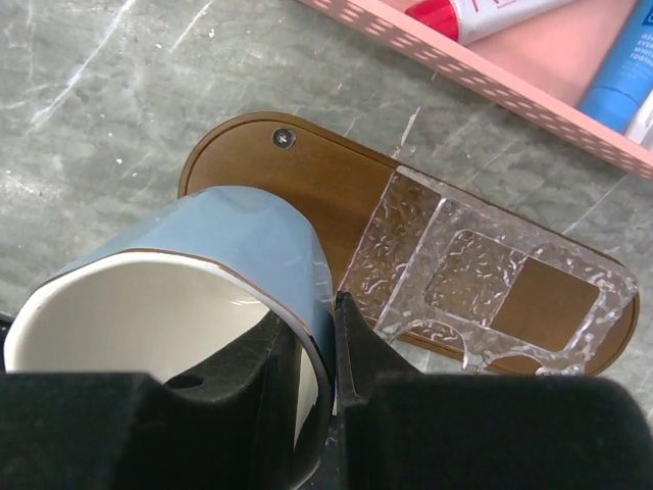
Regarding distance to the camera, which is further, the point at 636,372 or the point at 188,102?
the point at 636,372

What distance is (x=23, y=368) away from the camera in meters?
0.111

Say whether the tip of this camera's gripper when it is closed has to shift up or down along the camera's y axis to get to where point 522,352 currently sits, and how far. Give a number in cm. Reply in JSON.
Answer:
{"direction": "down", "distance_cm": 3.0}

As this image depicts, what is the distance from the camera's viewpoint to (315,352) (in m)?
0.104

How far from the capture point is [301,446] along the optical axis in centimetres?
11.3

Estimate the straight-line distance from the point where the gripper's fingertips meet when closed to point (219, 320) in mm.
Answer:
42

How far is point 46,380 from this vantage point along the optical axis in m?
0.034

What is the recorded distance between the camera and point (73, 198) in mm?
263

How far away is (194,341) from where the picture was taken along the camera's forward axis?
0.160m

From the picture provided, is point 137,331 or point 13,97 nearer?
point 137,331

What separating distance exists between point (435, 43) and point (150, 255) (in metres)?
0.141

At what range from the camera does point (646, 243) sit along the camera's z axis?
309 millimetres

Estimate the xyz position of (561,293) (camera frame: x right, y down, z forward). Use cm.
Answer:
(10.2, 2.1, 18.8)

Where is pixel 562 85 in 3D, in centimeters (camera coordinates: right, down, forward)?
(14.5, -9.8, 26.7)

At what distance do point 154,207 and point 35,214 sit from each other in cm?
6.9

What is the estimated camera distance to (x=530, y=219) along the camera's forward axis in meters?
0.290

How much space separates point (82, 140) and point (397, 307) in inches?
7.96

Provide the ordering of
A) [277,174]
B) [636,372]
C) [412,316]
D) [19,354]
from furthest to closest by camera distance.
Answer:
[636,372], [277,174], [412,316], [19,354]

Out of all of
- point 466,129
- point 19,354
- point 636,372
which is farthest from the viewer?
point 636,372

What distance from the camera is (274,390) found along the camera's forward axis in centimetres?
8.0

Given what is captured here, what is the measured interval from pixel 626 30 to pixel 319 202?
0.205 metres

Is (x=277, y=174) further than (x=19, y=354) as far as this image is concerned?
Yes

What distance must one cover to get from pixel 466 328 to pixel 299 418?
0.101m

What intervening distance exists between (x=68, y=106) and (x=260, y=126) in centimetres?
11.1

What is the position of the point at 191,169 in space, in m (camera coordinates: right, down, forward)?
(-0.072, -0.040, 0.238)

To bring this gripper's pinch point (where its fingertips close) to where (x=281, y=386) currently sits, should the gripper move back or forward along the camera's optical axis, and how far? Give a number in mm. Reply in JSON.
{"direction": "back", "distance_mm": 63}

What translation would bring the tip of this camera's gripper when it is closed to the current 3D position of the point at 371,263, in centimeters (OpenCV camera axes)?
(3.0, -0.7, 11.3)
